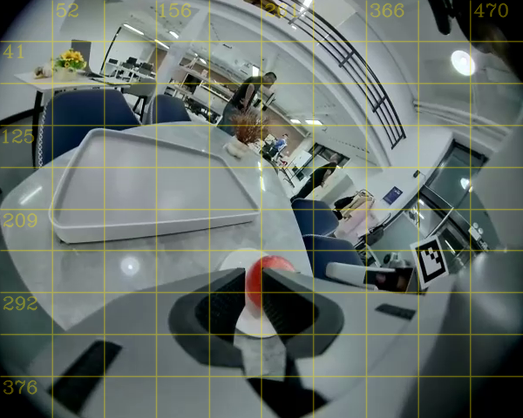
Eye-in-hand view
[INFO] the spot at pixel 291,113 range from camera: 15.7 feet
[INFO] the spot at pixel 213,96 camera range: 6.1 feet
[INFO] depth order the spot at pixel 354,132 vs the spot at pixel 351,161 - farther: the spot at pixel 351,161
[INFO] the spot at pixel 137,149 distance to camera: 0.7 feet
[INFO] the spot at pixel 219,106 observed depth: 6.5 feet
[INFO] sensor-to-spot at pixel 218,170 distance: 1.3 feet
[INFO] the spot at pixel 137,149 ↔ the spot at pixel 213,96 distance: 8.6 feet
